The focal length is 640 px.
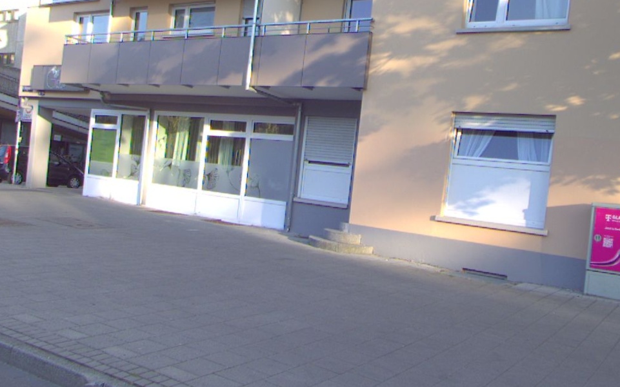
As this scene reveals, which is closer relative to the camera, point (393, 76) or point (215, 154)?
point (393, 76)

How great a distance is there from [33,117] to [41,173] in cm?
179

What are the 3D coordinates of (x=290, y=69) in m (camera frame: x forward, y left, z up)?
(12.95, 0.41, 2.41)

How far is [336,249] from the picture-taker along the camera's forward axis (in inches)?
458

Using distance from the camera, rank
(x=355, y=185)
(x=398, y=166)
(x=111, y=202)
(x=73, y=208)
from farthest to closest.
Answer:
(x=111, y=202)
(x=73, y=208)
(x=355, y=185)
(x=398, y=166)

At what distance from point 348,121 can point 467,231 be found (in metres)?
4.25

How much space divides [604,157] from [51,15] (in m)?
17.3

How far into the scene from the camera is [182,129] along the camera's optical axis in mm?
17783

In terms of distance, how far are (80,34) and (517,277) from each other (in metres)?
15.5

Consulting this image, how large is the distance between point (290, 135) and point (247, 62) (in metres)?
4.39

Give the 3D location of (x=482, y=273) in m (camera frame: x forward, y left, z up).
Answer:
(10.74, -2.93, -1.31)

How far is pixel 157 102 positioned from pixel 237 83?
459 cm

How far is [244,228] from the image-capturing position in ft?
48.2

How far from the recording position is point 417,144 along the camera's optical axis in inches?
451

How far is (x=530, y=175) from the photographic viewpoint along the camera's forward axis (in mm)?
10466

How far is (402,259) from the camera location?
452 inches

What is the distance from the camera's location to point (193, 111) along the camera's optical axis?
16.9m

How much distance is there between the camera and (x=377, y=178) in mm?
11925

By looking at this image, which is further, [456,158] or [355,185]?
[355,185]

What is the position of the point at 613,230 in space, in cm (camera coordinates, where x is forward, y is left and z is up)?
(922, -442, -52)

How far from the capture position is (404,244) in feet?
37.8

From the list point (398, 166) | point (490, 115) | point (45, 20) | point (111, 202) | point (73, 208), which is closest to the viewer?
point (490, 115)

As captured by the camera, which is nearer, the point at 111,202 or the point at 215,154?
the point at 215,154
